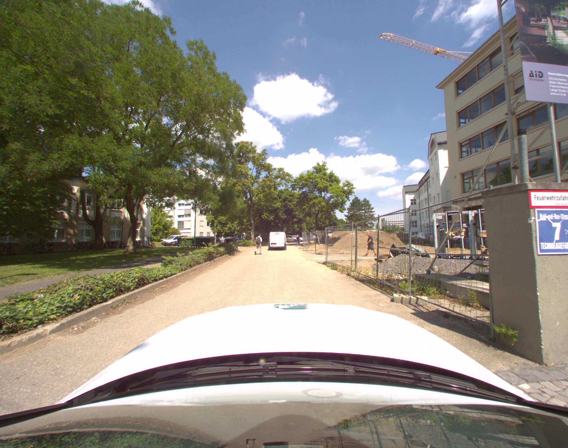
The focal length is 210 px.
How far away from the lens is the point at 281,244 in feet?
73.8

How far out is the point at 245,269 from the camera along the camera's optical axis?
31.3ft

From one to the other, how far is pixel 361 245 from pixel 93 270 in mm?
24824

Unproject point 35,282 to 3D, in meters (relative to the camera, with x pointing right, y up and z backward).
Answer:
(-7.91, -1.84, -6.66)

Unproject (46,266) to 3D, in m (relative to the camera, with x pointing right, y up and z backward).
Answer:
(-10.59, -1.89, -9.33)

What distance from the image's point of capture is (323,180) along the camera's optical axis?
3245cm

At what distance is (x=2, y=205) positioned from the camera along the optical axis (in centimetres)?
903

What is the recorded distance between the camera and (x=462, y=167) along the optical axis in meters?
25.4

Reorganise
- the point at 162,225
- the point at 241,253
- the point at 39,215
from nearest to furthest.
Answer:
the point at 39,215
the point at 241,253
the point at 162,225

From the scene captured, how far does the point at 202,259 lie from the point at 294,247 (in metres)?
17.5

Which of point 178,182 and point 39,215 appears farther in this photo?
point 39,215

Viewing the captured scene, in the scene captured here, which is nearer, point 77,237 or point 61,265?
point 61,265

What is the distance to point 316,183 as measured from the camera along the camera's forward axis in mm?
28257

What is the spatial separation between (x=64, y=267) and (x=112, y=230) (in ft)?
66.2

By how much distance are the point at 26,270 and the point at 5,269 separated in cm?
107

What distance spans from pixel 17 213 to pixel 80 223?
1687 cm

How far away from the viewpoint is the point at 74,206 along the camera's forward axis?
21.8 meters

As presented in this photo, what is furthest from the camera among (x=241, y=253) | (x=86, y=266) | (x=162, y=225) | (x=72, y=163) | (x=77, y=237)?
(x=162, y=225)

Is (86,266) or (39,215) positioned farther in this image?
(39,215)

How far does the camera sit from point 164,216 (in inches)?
1738

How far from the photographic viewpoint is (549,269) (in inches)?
94.8

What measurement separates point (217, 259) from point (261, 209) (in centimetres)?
2154

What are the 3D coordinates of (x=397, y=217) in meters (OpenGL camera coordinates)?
(2.69, 0.12, -5.20)
